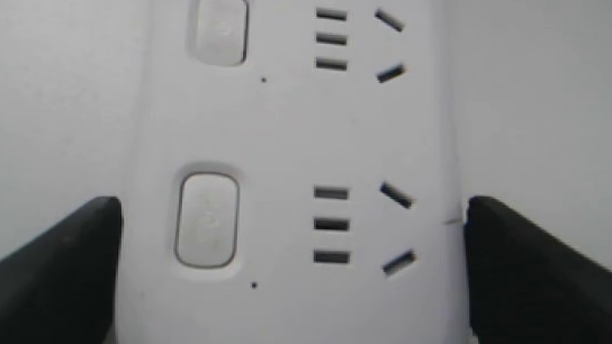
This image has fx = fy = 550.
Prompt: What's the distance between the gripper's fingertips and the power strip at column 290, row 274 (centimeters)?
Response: 1.2 centimeters

